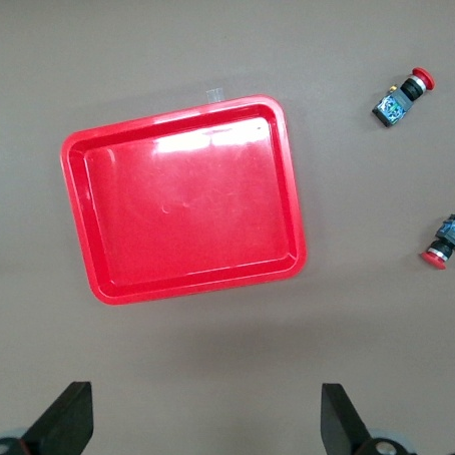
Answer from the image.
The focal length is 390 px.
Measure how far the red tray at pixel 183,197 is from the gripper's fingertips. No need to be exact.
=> 45 cm
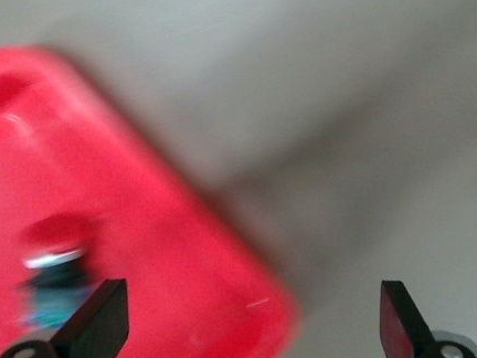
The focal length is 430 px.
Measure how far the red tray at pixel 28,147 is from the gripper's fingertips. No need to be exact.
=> 19 cm
